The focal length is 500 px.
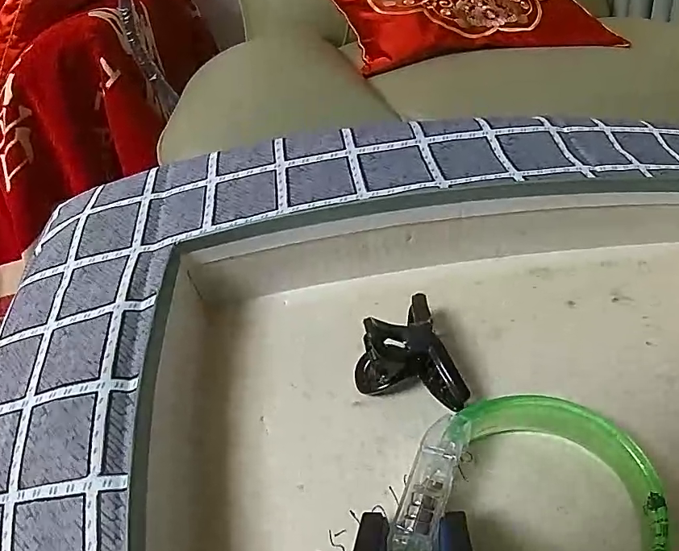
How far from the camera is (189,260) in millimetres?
176

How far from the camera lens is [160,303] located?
0.154 meters

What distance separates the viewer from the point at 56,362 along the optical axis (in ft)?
0.624

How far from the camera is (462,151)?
26.5 cm

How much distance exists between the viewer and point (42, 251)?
10.22 inches

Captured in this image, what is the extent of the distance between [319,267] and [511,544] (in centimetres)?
11.7

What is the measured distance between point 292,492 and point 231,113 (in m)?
0.441

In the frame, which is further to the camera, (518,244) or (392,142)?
(392,142)

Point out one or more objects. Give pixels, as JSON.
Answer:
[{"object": "clear rectangular clasp housing", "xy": [431, 486]}, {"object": "translucent green plastic bangle", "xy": [649, 511]}]

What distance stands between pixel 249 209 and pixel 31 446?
0.151 m

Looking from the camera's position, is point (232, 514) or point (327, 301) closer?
point (232, 514)

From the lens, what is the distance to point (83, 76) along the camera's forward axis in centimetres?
57.7

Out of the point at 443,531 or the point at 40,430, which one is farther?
the point at 40,430

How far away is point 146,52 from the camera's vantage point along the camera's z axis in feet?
2.043

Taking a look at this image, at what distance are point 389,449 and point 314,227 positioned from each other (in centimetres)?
8.1

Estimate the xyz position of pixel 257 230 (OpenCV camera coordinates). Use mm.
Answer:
(-29, -17, 177)

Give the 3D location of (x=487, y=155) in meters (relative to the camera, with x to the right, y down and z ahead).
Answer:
(0.077, -0.068, 0.260)

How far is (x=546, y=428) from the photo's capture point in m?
0.131
